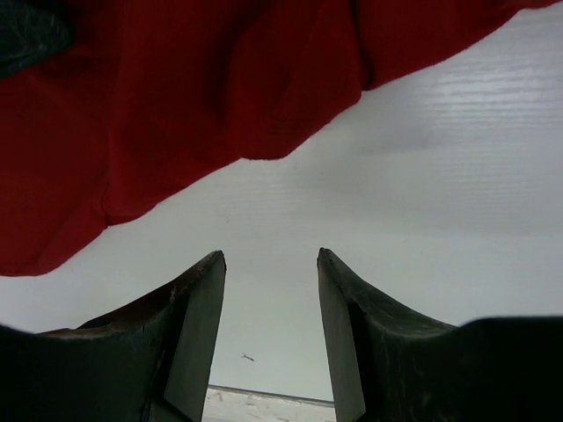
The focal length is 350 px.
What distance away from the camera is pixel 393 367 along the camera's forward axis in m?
0.051

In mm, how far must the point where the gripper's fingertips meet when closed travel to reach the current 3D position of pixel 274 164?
64

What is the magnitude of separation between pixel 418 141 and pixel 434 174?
2.1cm

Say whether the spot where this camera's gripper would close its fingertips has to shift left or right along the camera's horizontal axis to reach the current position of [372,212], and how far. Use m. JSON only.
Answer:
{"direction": "right", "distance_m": 0.057}

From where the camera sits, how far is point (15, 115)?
0.204m

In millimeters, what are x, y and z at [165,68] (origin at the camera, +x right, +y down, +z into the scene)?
(-51, -64, 151)

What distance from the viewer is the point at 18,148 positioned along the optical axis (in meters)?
0.217

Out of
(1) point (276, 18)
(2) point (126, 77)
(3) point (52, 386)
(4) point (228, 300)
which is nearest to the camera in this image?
(3) point (52, 386)

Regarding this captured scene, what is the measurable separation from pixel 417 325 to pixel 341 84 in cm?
10.1

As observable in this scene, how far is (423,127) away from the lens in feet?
0.544

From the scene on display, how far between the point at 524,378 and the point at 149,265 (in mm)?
277

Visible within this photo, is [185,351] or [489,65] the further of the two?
[489,65]

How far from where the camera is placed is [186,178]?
0.196 m

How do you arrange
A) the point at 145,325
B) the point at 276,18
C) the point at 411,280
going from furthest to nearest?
the point at 411,280, the point at 276,18, the point at 145,325

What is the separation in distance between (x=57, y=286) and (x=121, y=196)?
18.0cm

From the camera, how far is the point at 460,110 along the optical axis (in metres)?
0.158

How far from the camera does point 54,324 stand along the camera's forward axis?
37.5 cm

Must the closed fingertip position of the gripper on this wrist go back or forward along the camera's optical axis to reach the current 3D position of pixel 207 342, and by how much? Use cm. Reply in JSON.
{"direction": "back", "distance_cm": 3.3}

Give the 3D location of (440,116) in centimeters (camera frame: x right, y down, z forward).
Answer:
(7.3, -4.5, 16.1)

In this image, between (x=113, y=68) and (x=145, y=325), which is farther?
(x=113, y=68)

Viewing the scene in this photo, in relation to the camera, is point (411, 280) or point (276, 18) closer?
point (276, 18)

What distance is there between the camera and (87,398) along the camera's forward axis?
0.053m

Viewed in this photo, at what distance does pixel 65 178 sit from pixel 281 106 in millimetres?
160

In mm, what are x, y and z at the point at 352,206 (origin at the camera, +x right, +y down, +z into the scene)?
(40, -4, 202)

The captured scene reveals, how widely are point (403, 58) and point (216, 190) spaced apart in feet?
0.416

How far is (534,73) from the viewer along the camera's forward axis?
0.143m

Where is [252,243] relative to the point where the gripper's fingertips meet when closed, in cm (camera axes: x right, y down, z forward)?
(-1.6, 0.1, 8.7)
